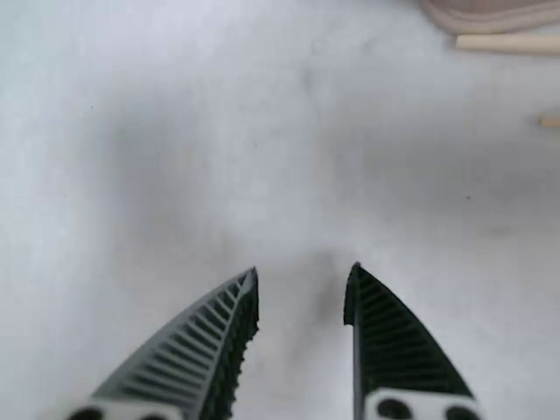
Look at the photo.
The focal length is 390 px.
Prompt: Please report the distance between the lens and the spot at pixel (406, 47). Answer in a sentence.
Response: The estimated depth of the spot at pixel (406, 47) from the camera is 168 mm.

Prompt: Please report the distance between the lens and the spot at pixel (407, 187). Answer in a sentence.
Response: The estimated depth of the spot at pixel (407, 187) from the camera is 163 mm.

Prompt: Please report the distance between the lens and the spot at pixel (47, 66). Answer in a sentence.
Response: The estimated depth of the spot at pixel (47, 66) from the camera is 234 mm.

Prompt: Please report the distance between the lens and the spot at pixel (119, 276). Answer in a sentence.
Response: The estimated depth of the spot at pixel (119, 276) from the camera is 203 mm.

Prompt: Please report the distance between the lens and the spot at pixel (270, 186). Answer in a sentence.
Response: The estimated depth of the spot at pixel (270, 186) from the camera is 181 mm.

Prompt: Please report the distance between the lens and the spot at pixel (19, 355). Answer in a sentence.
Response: The estimated depth of the spot at pixel (19, 355) from the camera is 219 mm.

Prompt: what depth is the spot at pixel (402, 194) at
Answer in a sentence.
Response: The camera is separated from the spot at pixel (402, 194) by 164 mm.

